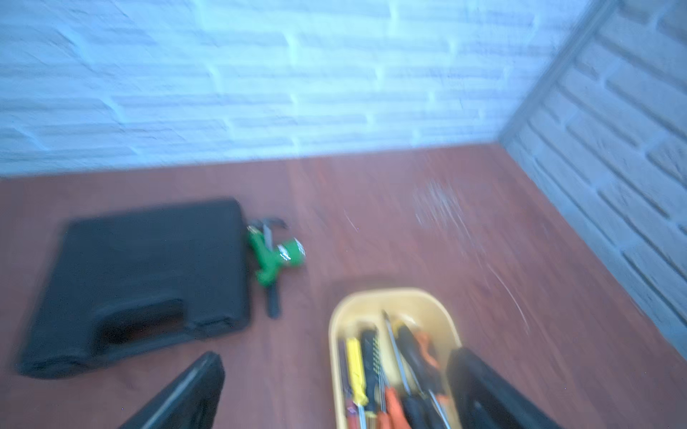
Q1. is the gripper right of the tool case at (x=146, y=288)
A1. yep

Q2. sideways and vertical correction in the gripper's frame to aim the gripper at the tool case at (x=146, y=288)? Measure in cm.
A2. Shift 24.3 cm to the left and 12.2 cm down.

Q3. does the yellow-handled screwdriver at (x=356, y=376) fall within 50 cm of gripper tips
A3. yep

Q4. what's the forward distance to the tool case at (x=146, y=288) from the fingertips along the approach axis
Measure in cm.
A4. Something like 17.3 cm.

